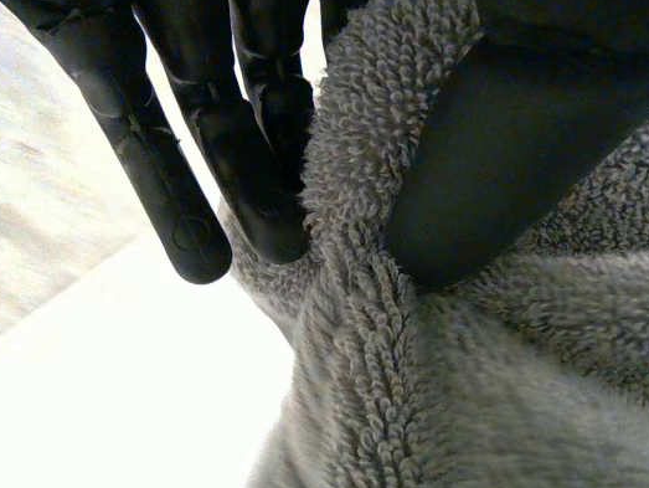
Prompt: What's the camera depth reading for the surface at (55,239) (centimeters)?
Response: Maybe 54.1cm.

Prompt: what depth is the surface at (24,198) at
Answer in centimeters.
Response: The depth is 52.2cm.

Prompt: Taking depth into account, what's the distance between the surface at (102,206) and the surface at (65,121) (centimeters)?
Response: Somewhere around 9.9cm.

